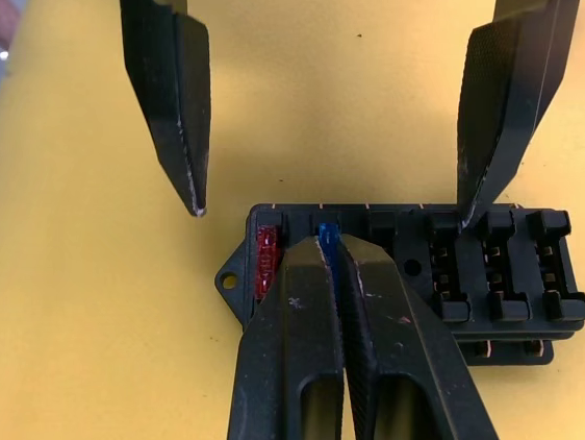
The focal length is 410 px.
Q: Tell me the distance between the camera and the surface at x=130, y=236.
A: 13.3 cm
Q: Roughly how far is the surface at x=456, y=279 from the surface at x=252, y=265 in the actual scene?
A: 5.5 cm
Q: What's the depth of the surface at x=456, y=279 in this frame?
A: 11.0 cm
